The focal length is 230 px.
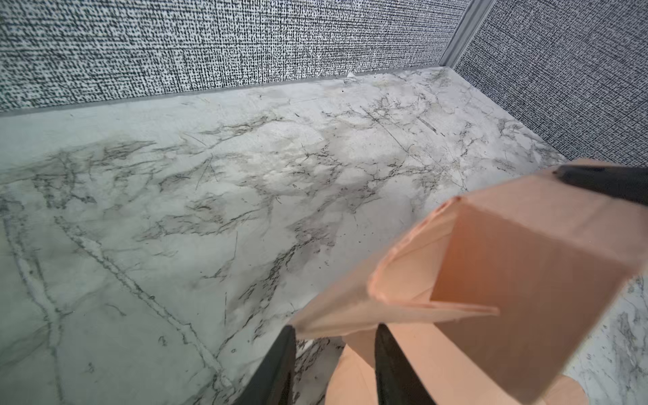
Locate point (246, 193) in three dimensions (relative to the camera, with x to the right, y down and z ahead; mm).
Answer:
(-85, -13, 221)

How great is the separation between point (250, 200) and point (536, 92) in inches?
27.02

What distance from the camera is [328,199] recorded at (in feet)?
0.800

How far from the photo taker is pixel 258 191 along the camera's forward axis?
22.5 centimetres

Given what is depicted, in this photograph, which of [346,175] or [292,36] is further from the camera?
[292,36]

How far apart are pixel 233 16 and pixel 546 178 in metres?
0.358

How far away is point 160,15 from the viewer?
0.804ft

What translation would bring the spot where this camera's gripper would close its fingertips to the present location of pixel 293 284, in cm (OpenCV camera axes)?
(-3.2, 0.8, 9.2)

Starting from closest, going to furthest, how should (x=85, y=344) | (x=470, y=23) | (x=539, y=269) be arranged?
1. (x=539, y=269)
2. (x=85, y=344)
3. (x=470, y=23)

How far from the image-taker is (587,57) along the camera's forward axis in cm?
45.9

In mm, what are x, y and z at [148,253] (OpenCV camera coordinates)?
(-139, 32, 169)

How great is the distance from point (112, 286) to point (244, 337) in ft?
0.310

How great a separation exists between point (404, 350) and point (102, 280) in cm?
21.4

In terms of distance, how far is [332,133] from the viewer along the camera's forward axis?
0.308 metres

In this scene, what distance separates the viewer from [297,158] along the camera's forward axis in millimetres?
265

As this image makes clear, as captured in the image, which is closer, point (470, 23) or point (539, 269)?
point (539, 269)

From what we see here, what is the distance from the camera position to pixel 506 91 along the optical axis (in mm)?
576

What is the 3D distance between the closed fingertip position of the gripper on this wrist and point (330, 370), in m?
0.088

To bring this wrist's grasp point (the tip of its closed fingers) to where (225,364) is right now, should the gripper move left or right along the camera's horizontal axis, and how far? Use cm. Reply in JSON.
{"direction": "left", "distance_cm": 7.0}

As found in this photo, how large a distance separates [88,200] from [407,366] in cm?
24.7

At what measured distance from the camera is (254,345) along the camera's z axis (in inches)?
6.18

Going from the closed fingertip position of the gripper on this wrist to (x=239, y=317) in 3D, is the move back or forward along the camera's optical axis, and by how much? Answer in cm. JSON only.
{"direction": "forward", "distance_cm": 6.9}

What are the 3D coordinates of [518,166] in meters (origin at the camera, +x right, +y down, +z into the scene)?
(0.328, -0.068, 0.402)

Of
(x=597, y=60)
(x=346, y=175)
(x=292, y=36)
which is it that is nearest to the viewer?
(x=346, y=175)

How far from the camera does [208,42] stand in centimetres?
28.6

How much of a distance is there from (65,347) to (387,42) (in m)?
0.588

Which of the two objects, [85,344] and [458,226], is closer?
[458,226]
